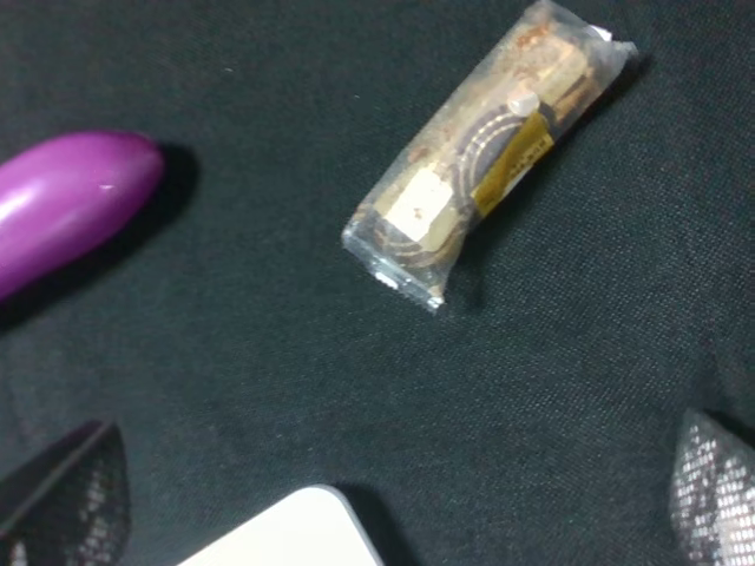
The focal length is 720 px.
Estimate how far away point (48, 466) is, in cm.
8.9
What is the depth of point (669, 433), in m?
0.29
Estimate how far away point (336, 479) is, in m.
0.31
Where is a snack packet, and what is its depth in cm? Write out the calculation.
Location: (490, 152)
Opposite edges: (378, 281), (589, 23)
Size in pixels = sqrt((589 - 378)**2 + (281 - 23)**2) = 333 px
Physical size ~ 13.2 cm
Distance = focal length * physical size / size in pixels = 720 * 13.2 / 333 = 28.5 cm
